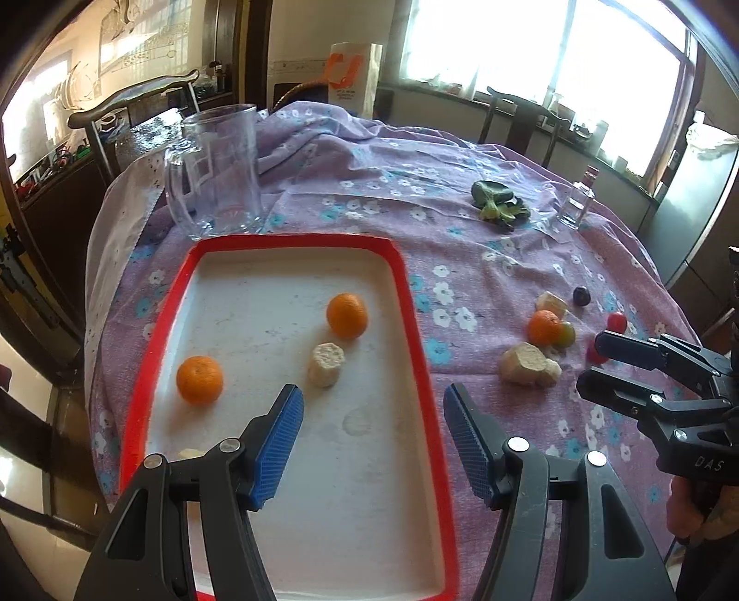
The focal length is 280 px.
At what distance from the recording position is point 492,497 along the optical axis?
2.40 inches

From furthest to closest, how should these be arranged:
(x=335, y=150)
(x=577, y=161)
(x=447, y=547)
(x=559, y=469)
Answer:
(x=577, y=161) → (x=335, y=150) → (x=447, y=547) → (x=559, y=469)

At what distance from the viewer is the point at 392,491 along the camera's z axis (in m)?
0.160

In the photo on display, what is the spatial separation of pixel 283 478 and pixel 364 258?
8.31 inches

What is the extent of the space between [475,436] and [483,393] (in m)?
0.147

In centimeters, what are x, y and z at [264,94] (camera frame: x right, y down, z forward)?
(-67.7, -136.9, 125.1)

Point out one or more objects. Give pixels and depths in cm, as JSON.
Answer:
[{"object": "red-rimmed tray", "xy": [406, 295], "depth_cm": 23.7}, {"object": "pale cut chunk", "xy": [325, 364], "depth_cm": 18.2}]

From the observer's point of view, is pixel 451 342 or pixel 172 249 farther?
pixel 172 249

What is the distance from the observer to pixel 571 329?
248 mm

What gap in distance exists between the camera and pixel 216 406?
177mm

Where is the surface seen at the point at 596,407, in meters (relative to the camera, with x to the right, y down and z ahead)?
(0.225, 0.092, 0.212)

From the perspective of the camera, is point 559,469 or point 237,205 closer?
point 559,469

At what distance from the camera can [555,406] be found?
0.211 metres

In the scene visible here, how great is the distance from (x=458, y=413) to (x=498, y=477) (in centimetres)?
3.4

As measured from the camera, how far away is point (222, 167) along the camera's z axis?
0.730ft

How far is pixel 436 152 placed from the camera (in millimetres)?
583

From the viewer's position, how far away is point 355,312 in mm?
210

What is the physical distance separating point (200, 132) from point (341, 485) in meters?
0.307
